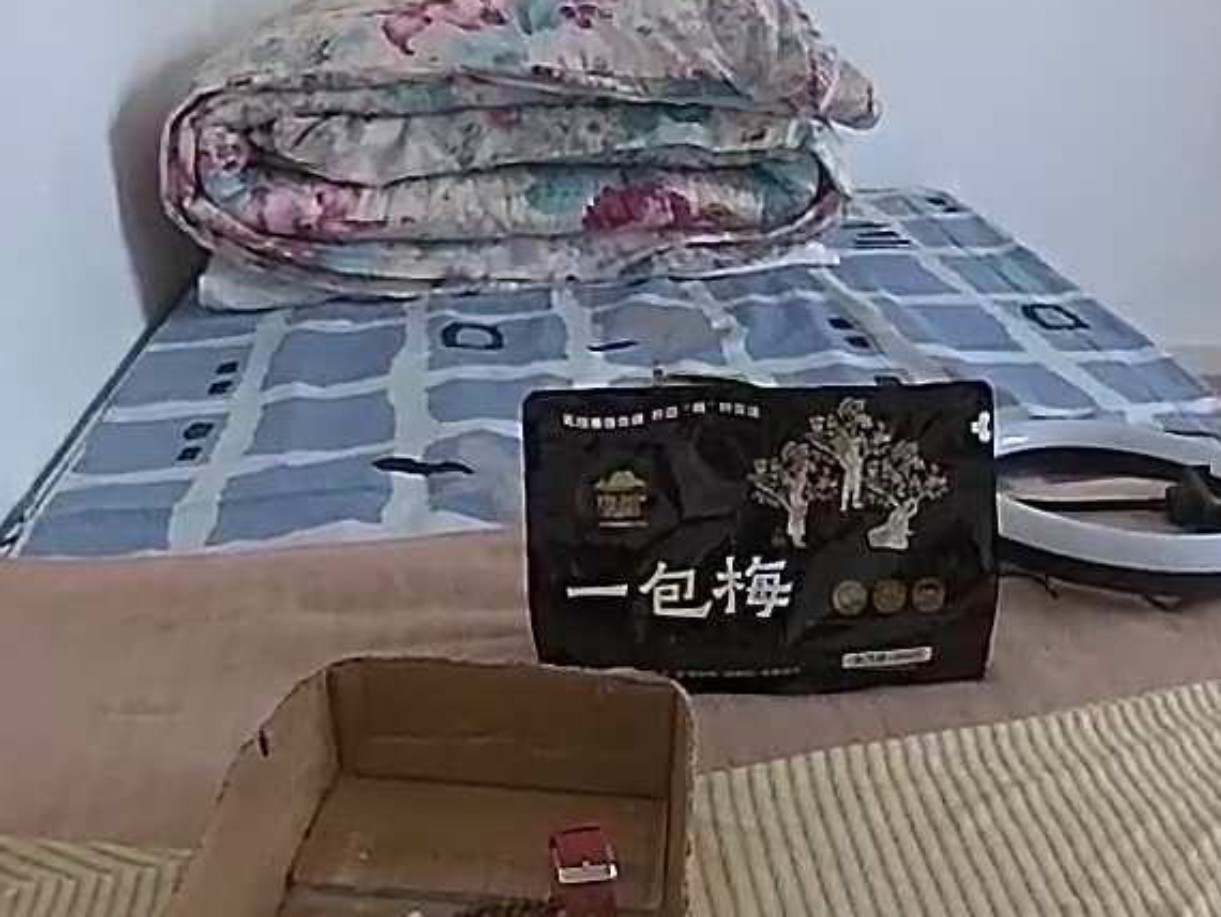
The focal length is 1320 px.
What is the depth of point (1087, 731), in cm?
60.4
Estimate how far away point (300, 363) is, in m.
1.192
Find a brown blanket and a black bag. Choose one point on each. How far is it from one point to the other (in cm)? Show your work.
Brown blanket: pixel (106, 671), depth ≈ 70.1 cm
Black bag: pixel (765, 564), depth ≈ 64.7 cm
Gap in the image plane ≈ 35.5 cm
Depth gap = 70.1 - 64.7 = 5.4 cm
Total distance = √(gap in the image plane² + depth gap²) = √(35.5² + 5.4²) = 35.9 cm
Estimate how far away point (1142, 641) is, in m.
0.678
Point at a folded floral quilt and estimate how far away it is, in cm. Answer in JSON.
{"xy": [513, 146], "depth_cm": 131.1}
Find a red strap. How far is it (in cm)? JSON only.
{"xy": [583, 885], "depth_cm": 46.0}
